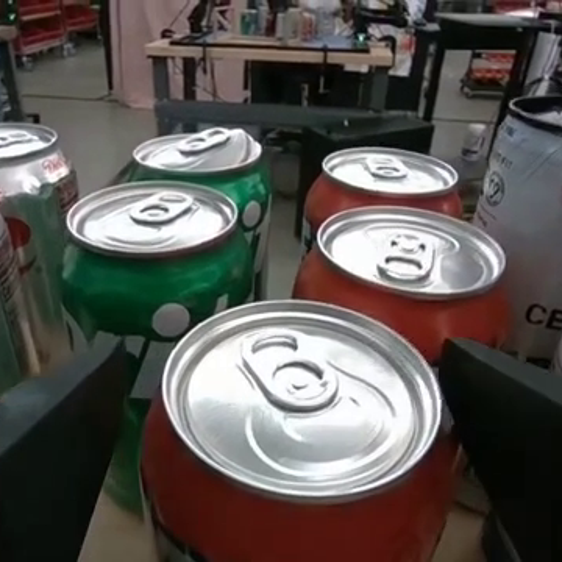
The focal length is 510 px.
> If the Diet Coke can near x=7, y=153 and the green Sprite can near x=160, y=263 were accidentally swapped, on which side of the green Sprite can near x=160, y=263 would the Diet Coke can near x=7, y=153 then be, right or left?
Right
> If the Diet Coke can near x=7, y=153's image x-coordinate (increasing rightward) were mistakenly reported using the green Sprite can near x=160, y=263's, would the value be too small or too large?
Too large
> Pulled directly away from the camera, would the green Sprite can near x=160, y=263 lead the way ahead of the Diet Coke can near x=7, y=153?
No
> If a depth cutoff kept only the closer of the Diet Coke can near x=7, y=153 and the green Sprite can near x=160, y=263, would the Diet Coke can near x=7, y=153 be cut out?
Yes
